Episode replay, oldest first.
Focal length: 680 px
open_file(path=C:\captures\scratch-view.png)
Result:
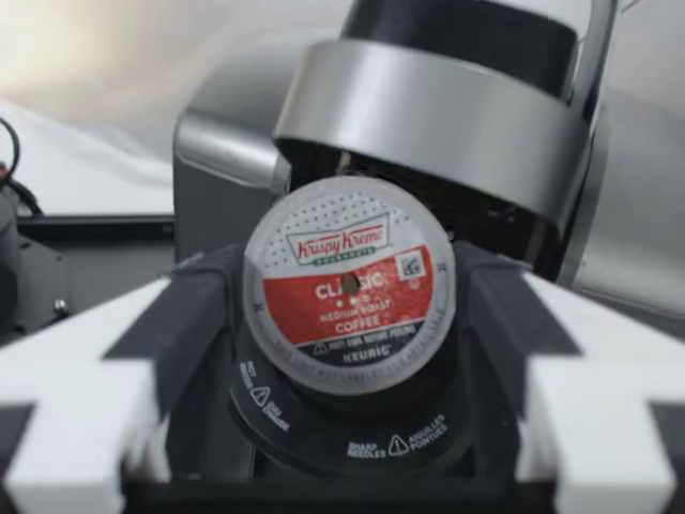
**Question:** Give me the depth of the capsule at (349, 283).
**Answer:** Maybe 12 cm.

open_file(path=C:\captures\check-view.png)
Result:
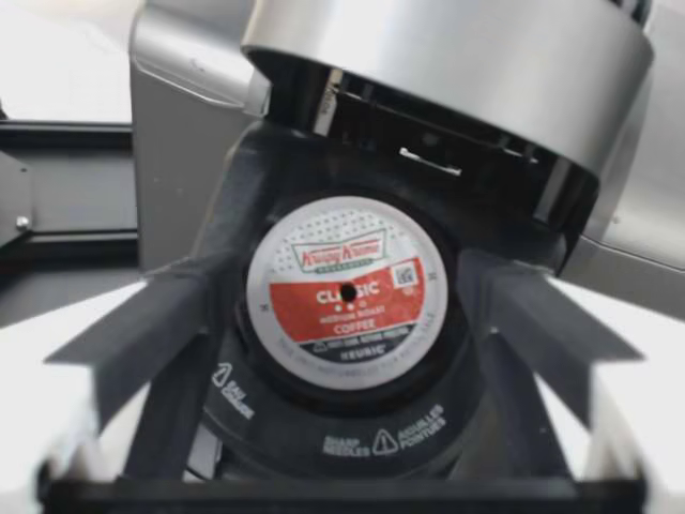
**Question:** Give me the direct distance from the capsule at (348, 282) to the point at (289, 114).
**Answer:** About 8 cm apart.

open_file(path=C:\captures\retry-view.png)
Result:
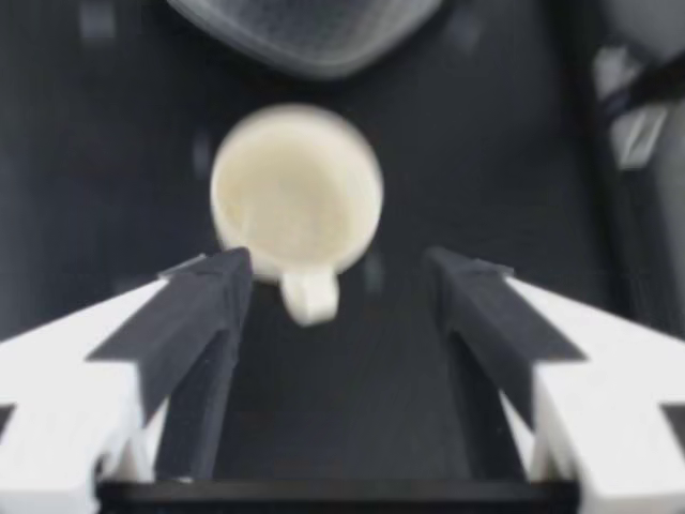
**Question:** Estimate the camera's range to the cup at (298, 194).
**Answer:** Somewhere near 40 cm.

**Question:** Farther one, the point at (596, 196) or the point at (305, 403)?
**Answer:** That would be the point at (596, 196).

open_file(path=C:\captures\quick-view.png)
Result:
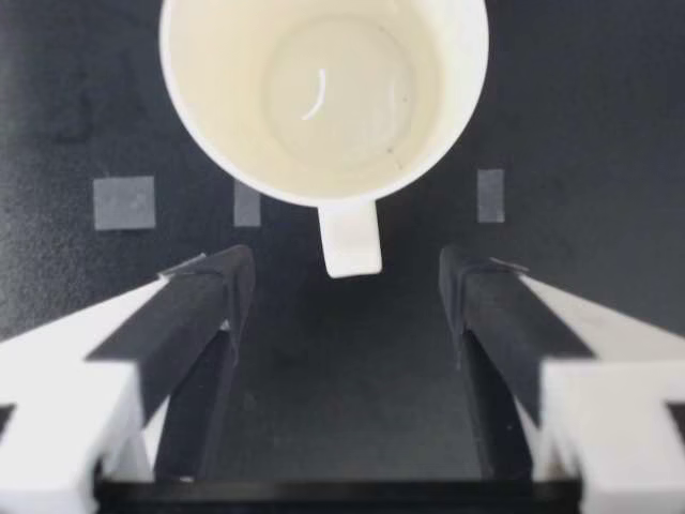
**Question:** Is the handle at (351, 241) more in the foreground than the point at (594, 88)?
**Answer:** yes

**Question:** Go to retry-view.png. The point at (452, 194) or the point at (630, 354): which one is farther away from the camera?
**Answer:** It would be the point at (452, 194).

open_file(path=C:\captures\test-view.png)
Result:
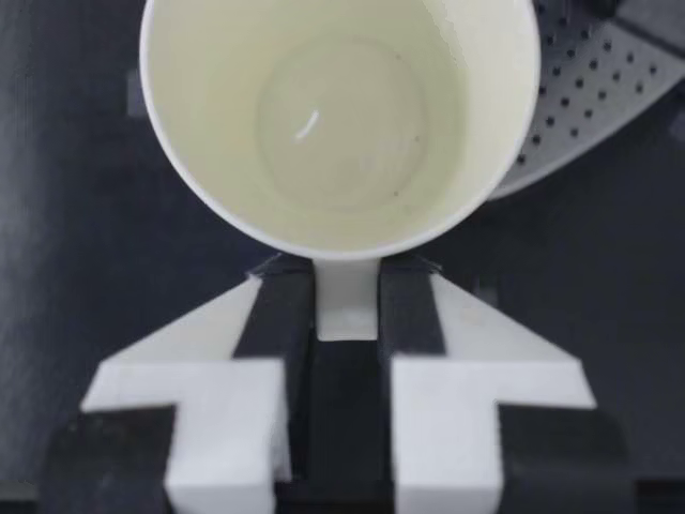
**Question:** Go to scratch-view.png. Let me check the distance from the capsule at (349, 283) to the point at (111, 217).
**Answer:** Around 62 cm, point to point.

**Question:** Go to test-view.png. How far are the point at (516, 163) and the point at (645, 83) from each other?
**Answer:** They're about 6 cm apart.

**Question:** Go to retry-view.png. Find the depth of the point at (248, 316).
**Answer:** It's roughly 39 cm from the lens.

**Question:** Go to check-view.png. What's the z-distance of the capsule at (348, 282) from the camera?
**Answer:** It's roughly 16 cm from the lens.

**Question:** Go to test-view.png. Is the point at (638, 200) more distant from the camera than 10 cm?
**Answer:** yes

